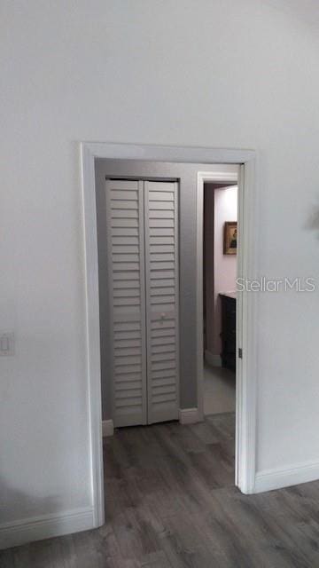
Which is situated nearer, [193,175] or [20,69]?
[20,69]

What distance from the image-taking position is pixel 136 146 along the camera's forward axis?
2367mm

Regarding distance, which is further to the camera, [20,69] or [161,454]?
[161,454]

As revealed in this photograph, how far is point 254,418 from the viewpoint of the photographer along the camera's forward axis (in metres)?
2.77

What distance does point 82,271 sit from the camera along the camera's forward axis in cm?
237

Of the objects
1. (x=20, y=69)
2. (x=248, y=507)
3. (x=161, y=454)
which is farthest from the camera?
(x=161, y=454)

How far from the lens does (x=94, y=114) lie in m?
2.30

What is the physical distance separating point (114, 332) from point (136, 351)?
0.24 m

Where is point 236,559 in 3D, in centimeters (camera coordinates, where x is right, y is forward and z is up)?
(37, 227, -134)

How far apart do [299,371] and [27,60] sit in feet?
7.42

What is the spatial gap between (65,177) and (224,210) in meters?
3.22

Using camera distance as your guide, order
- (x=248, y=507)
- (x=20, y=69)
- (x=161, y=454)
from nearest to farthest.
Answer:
(x=20, y=69), (x=248, y=507), (x=161, y=454)

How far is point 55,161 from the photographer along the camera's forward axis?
2264 millimetres

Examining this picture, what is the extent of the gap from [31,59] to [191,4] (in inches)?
34.8

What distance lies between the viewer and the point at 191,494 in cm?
285

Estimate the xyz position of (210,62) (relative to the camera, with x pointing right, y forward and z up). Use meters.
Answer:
(0.27, 2.47, 1.17)

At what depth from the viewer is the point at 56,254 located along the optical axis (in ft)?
7.58

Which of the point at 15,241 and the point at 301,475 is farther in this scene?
the point at 301,475

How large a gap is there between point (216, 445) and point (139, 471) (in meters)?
0.68

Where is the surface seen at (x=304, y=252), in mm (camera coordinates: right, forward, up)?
(864, 2783, 188)

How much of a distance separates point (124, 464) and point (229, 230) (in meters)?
2.93

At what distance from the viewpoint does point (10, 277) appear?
2.26 m

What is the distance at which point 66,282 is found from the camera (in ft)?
7.69
